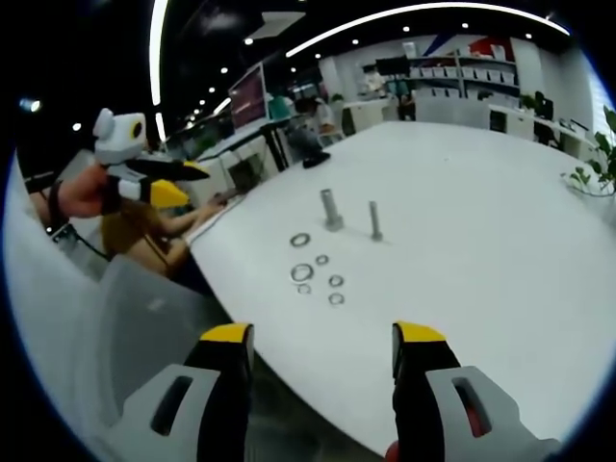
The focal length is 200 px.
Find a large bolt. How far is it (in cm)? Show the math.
Pixel: (331, 208)
Edges: (328, 188), (335, 230)
Apparent span = √((335 - 328)² + (230 - 188)²) = 43 px
Real span ≈ 7.0 cm
Depth = focal length · real span / apparent span = 200 · 7.0 / 43 = 32.6 cm
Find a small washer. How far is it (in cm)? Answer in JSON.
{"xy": [321, 258], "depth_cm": 29.4}
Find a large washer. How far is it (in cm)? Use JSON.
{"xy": [301, 240], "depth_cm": 34.3}
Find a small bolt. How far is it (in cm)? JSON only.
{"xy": [375, 221], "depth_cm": 28.3}
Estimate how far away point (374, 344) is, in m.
0.174
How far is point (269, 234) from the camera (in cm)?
38.8
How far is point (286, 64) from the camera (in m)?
3.331
